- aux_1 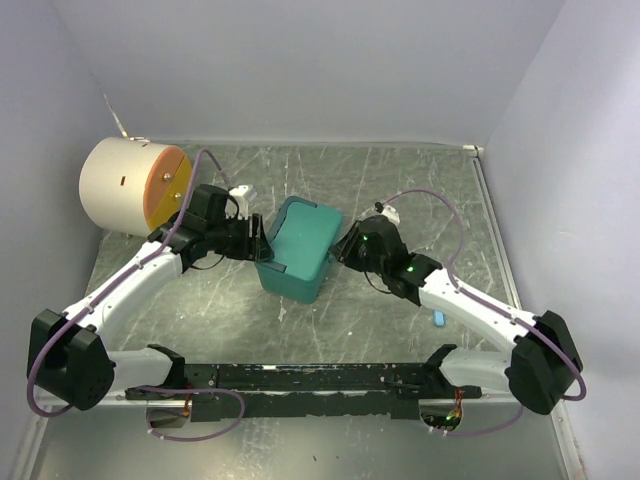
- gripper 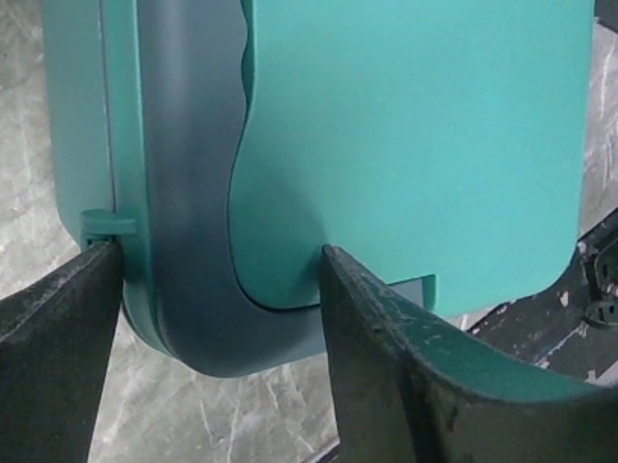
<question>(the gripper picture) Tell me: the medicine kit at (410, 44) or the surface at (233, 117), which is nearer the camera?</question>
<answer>surface at (233, 117)</answer>
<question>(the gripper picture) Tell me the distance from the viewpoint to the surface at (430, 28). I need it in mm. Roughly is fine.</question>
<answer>158</answer>
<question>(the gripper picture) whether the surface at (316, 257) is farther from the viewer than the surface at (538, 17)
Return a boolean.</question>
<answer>False</answer>
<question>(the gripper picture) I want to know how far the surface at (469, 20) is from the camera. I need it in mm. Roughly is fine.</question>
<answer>165</answer>
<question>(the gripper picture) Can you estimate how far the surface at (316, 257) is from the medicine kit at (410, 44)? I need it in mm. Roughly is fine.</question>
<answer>61</answer>
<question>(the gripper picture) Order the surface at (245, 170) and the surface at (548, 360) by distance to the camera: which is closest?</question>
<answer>surface at (245, 170)</answer>
